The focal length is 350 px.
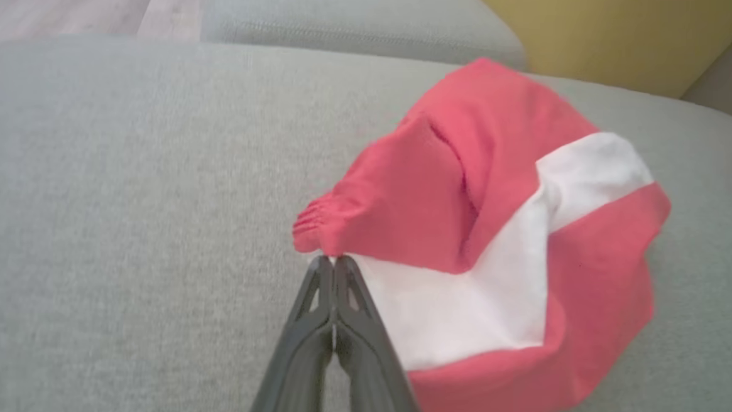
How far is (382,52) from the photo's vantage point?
55.2cm

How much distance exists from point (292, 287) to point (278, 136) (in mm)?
120

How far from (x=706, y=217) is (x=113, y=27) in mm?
1466

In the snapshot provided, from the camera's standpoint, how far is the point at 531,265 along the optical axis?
0.118 m

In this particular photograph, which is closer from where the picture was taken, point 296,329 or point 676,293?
point 296,329

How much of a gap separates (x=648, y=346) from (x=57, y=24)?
1554 mm

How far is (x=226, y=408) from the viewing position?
0.128 metres

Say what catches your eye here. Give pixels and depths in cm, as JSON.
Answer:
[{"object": "garment", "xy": [487, 250], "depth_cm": 12.9}]

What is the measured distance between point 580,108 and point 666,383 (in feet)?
0.929

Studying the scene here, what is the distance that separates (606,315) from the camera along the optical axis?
144mm

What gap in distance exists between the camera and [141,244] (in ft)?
0.540

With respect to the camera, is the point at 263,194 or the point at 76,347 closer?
the point at 76,347

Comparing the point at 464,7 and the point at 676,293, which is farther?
the point at 464,7

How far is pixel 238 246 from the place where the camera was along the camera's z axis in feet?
0.579

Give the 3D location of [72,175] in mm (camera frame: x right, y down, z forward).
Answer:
(-171, -19, 185)

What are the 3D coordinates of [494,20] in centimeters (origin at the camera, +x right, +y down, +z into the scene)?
(23.9, -34.7, 69.6)

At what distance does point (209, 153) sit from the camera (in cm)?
21.9

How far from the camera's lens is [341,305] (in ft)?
0.262
